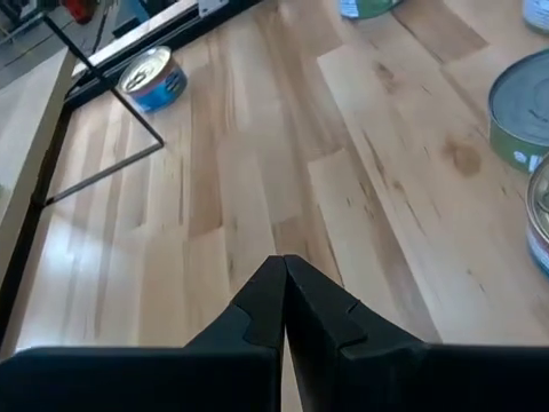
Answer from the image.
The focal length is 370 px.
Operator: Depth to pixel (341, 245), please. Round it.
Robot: about 28 cm
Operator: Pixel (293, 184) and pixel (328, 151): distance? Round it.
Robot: about 4 cm
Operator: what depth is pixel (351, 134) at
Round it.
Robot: about 33 cm
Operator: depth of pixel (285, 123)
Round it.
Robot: about 38 cm
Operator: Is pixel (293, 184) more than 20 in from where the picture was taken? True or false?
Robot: false
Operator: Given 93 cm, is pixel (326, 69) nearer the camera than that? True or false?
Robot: true
